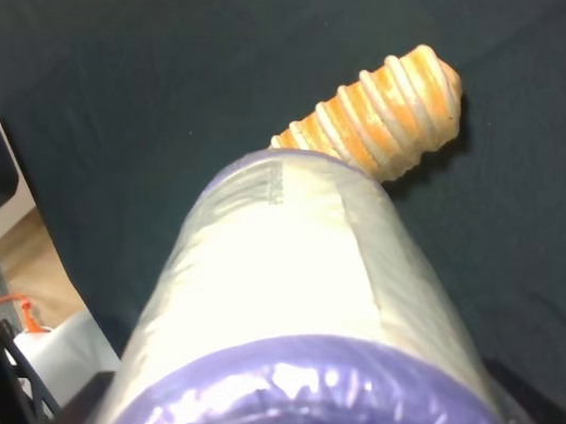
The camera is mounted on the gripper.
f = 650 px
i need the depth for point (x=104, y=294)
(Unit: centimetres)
46.5 cm.

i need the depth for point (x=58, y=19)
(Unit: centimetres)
51.7 cm.

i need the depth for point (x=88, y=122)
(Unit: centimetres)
49.2 cm.

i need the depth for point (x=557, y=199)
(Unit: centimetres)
36.2 cm.

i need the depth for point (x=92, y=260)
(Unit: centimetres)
47.3 cm.

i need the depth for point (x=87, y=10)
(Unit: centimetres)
50.7 cm.

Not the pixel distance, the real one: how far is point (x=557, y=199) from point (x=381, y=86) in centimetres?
11.6 cm.

